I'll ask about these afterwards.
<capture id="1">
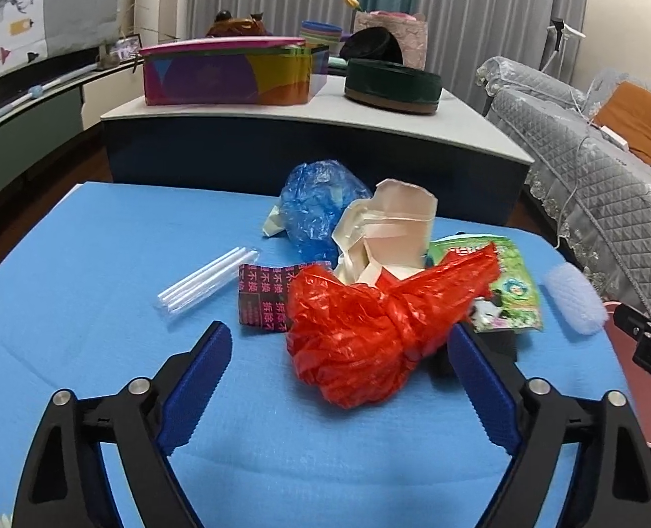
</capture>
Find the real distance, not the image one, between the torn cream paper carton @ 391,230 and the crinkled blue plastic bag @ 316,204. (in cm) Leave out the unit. 7.0
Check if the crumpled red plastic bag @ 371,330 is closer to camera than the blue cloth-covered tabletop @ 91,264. Yep
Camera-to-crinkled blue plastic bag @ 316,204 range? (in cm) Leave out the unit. 26.6
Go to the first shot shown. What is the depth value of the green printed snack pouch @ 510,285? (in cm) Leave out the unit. 23.1
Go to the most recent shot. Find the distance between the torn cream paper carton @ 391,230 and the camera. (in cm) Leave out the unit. 26.0
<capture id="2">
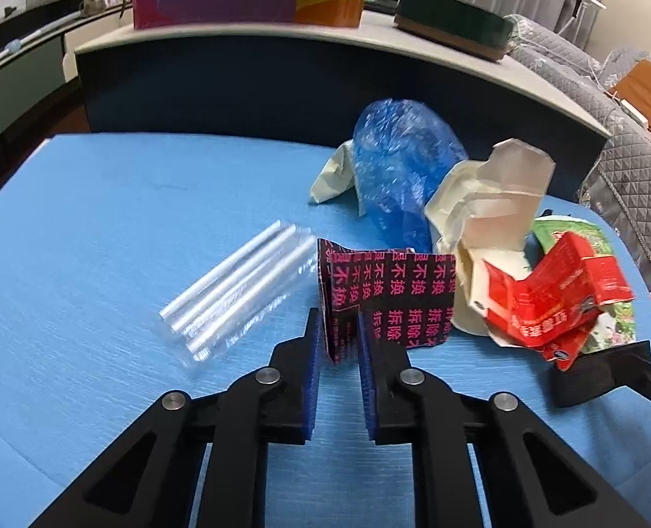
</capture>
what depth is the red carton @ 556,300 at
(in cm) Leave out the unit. 14.1
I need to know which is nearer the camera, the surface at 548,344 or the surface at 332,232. surface at 548,344
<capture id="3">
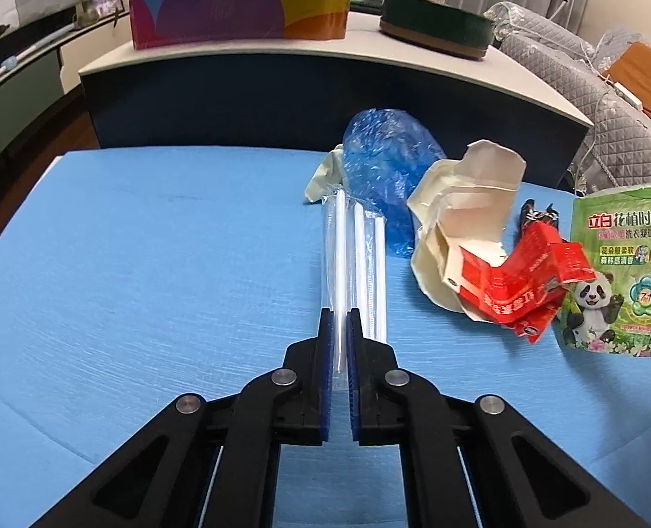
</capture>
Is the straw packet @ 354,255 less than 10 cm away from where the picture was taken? Nope
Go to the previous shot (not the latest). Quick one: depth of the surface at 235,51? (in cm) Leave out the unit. 19.8
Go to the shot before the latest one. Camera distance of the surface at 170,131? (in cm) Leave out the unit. 25.7
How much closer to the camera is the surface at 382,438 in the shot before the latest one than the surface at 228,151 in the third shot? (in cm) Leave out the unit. 20.9
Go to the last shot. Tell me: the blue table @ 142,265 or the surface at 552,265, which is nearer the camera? surface at 552,265
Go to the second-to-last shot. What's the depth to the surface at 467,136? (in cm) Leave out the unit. 23.9
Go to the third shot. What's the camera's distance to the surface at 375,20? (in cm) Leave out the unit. 36.7
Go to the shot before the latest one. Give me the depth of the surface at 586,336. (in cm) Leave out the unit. 12.1
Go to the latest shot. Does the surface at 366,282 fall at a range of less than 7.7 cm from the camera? Nope
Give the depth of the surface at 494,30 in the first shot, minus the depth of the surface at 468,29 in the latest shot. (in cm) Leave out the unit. 117.4
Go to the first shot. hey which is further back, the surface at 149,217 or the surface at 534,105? surface at 534,105
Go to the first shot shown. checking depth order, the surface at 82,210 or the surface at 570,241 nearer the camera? surface at 82,210
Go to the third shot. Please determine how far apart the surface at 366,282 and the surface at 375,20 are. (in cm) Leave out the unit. 45.4
